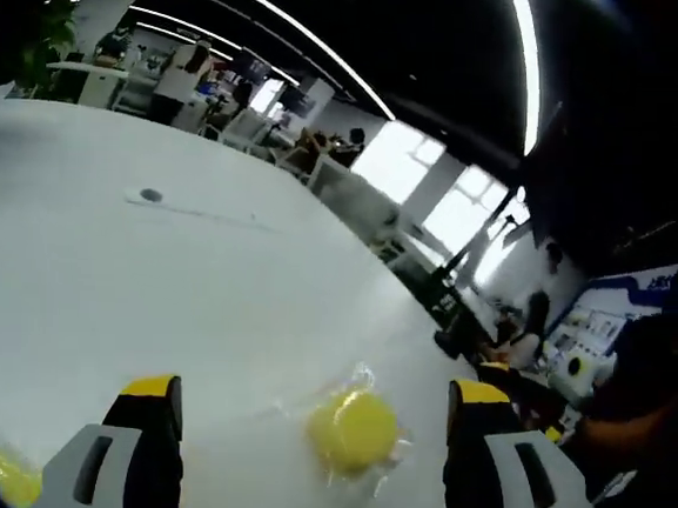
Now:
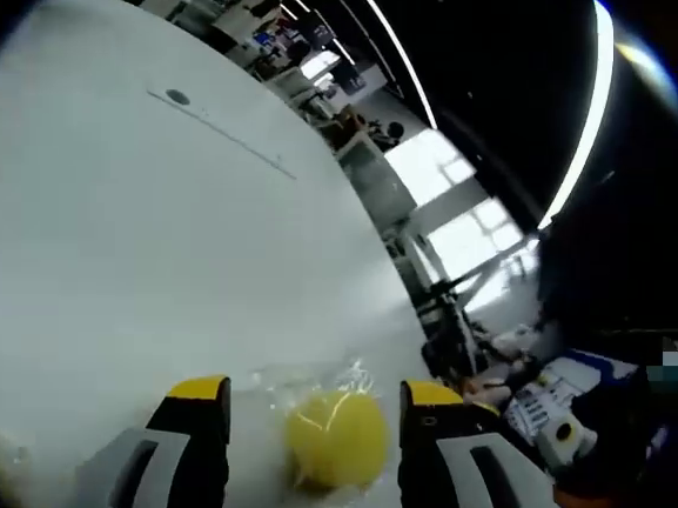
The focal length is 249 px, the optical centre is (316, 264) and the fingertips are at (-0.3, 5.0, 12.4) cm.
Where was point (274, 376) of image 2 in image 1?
[289, 397]
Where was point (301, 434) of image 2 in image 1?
[317, 432]
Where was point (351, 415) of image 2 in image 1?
[355, 408]
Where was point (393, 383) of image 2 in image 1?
[407, 376]
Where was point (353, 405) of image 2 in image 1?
[355, 400]
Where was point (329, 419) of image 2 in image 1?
[336, 414]
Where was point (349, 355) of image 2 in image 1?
[355, 362]
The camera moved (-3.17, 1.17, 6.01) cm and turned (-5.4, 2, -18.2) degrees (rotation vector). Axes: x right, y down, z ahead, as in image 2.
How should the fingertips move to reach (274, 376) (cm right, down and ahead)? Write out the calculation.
In image 1: (289, 397)
Lens distortion: too large to triangulate
Depth ≈ 16.7 cm
Right of the camera ≈ -3.1 cm
Down from the camera ≈ 8.1 cm
From the fingertips = (right, down, depth) - fingertips = (-3.1, 8.1, 16.7) - (-0.3, 5.0, 12.4) = (-2.8, 3.1, 4.3) cm
Would closing now pinch that exact spot? no
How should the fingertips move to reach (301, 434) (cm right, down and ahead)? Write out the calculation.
In image 1: (317, 432)
Lens distortion: too large to triangulate
Depth ≈ 12.9 cm
Right of the camera ≈ -0.9 cm
Down from the camera ≈ 10.6 cm
From the fingertips = (right, down, depth) - fingertips = (-0.9, 10.6, 12.9) - (-0.3, 5.0, 12.4) = (-0.6, 5.6, 0.5) cm
Would closing now pinch that exact spot? no
